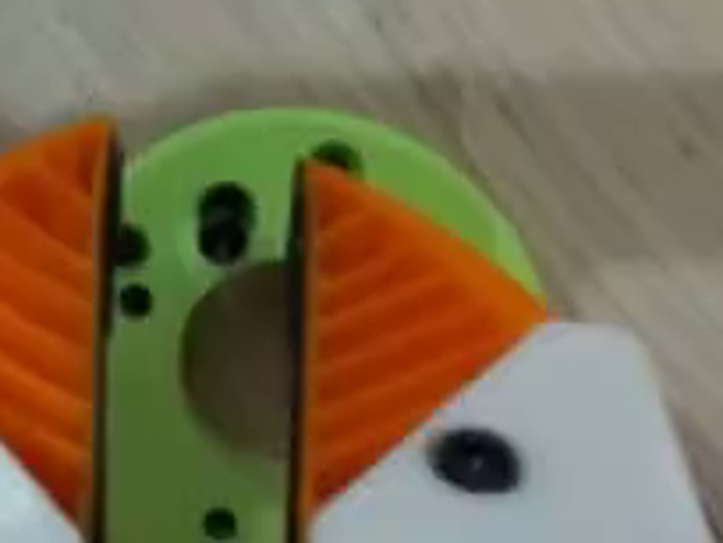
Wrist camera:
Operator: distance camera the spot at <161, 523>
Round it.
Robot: about 22 centimeters
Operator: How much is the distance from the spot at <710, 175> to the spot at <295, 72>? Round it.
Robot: about 8 centimeters
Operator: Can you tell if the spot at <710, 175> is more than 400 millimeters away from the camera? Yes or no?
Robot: no
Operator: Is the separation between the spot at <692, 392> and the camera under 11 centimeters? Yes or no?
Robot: no
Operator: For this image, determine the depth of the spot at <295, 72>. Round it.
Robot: about 24 centimeters
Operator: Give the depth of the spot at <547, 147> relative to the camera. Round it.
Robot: about 25 centimeters
